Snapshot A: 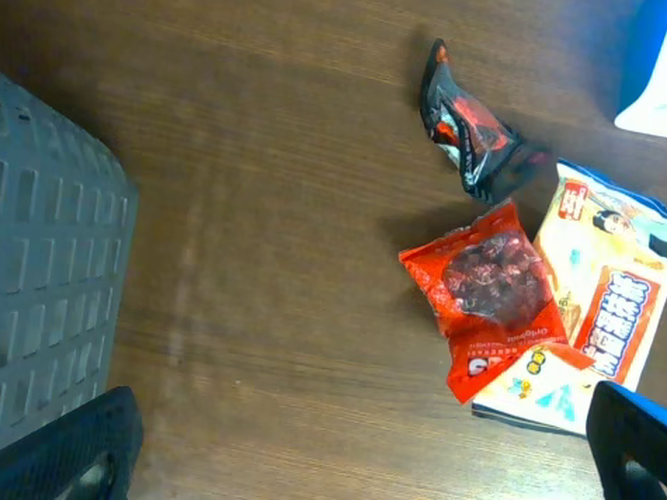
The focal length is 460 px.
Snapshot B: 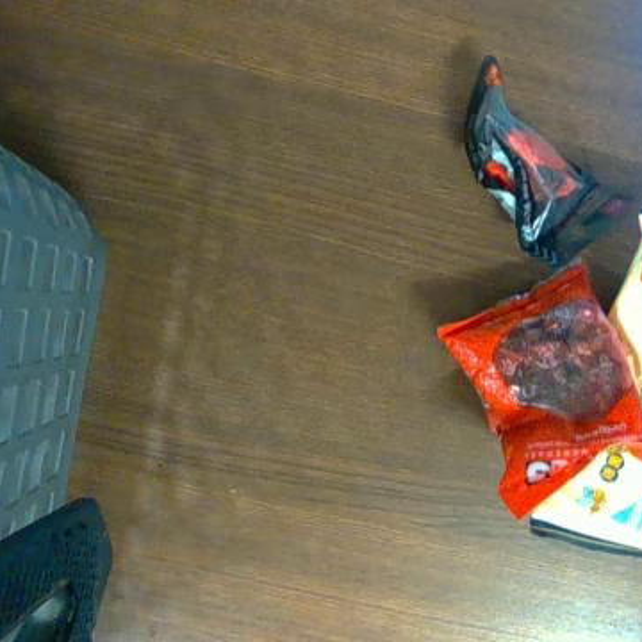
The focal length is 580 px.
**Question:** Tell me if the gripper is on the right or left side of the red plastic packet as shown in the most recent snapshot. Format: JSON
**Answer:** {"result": "left"}

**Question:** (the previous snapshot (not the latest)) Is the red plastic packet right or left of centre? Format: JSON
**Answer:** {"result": "right"}

